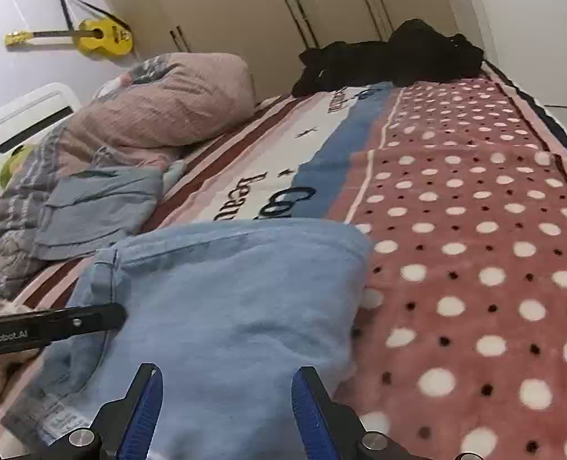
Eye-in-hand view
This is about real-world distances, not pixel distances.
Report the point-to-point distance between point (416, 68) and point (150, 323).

0.897 m

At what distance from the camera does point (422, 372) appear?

0.173 m

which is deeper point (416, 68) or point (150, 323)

point (416, 68)

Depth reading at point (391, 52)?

0.851 m

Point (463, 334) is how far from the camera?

0.182 m

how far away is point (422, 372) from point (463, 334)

0.037 m

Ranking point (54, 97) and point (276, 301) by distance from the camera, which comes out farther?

point (54, 97)

